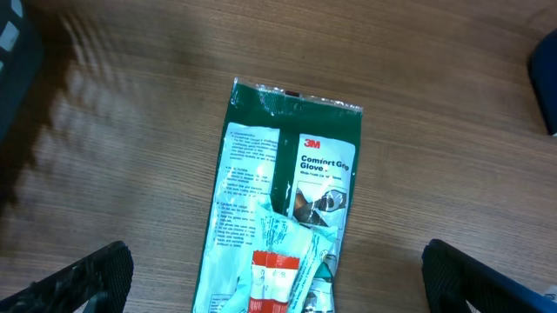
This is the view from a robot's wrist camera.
Question: Compared with the jaws, is the green glove packet seen at <291, 182> on the left or the right?
Answer: Right

Question: The green glove packet seen at <291, 182>: how far in front of the fingers, along the direction the hand points?
Answer: Roughly 6 in

Question: What's the hand-relative offset to the red sachet seen at <274, 278>?
Answer: Left: 0 in, then down: 4 in, then forward: 3 in

